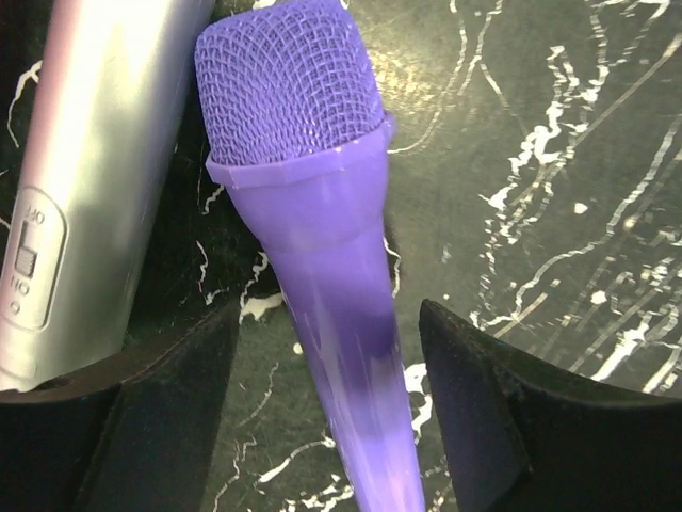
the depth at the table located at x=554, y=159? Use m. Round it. The table located at x=554, y=159 sits about 0.16 m away.
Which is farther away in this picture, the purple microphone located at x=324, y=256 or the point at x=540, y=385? The purple microphone located at x=324, y=256 is more distant.
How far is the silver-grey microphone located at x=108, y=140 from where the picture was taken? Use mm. The camera is 100 mm from the silver-grey microphone located at x=108, y=140.
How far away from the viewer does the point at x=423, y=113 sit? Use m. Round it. Close to 0.14 m.
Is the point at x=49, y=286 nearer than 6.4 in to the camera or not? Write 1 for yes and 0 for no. 1
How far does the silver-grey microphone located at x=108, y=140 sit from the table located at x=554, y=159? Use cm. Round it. roughly 15 cm
